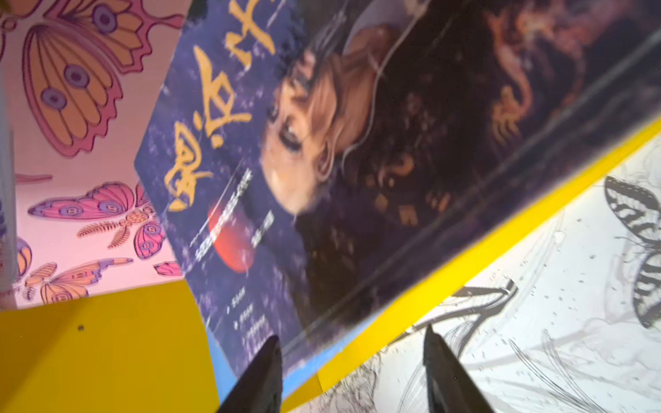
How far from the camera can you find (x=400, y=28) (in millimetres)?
73

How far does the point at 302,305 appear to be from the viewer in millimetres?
121

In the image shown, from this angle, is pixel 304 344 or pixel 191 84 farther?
pixel 191 84

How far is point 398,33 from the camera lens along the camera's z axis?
2.92 inches

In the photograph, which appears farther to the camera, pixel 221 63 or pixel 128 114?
pixel 128 114

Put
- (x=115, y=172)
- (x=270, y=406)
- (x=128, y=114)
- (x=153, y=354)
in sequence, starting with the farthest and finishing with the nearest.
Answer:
1. (x=115, y=172)
2. (x=153, y=354)
3. (x=128, y=114)
4. (x=270, y=406)

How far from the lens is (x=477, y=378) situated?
0.932ft

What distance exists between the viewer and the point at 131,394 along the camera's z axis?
36.6 cm

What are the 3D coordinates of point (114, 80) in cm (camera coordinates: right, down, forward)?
(-22.7, -12.5, 32.9)

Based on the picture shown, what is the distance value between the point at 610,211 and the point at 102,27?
0.441 meters

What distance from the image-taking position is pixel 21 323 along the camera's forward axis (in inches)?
14.23

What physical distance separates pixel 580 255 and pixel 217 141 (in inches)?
9.93

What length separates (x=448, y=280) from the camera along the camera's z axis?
290 millimetres

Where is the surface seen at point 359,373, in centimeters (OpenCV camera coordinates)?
(3.9, 19.9, 41.2)

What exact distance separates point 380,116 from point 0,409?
441 mm

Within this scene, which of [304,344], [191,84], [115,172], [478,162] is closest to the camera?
[478,162]

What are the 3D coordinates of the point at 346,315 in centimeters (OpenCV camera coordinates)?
(0.6, 3.3, 10.4)

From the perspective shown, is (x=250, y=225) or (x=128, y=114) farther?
(x=128, y=114)

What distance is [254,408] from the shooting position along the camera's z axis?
7.4 cm

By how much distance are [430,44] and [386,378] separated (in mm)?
382

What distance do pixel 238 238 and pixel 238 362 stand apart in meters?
0.060

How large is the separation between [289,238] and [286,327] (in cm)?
3.5

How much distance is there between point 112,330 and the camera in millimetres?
393
